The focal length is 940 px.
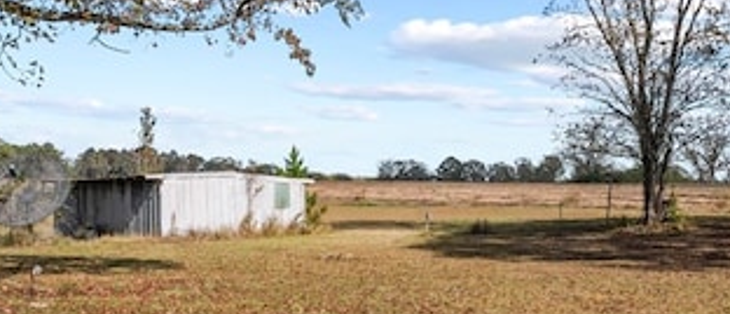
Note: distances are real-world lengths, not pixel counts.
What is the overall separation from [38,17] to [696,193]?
55.3 meters

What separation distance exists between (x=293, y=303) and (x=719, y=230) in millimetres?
19223

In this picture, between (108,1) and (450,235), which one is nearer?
(108,1)

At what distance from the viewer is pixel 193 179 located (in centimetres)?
3248

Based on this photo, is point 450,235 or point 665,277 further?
point 450,235

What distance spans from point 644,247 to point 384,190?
5394 cm

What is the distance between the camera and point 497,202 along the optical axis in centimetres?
6362

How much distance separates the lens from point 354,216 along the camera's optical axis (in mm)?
49582

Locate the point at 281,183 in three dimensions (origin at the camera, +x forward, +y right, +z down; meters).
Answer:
(36.10, -3.18, 1.04)

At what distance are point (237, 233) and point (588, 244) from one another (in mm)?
12205

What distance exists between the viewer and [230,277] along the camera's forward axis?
16.5m

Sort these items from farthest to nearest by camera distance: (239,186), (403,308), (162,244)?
1. (239,186)
2. (162,244)
3. (403,308)

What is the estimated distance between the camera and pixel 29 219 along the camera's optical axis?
2684cm

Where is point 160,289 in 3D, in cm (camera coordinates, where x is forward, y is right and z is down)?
(1446, -313, 203)

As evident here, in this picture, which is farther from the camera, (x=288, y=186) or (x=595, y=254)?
(x=288, y=186)

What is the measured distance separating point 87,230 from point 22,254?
1045 cm

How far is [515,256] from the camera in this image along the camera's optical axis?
72.2ft

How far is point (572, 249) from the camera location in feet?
79.4

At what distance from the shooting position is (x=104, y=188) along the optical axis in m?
33.1

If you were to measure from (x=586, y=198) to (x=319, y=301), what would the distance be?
5391 centimetres

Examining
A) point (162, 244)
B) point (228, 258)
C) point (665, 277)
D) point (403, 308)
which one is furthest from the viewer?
point (162, 244)

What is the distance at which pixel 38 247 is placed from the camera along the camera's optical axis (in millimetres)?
24591

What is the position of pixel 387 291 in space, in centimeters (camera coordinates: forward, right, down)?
(1447, 34, 207)
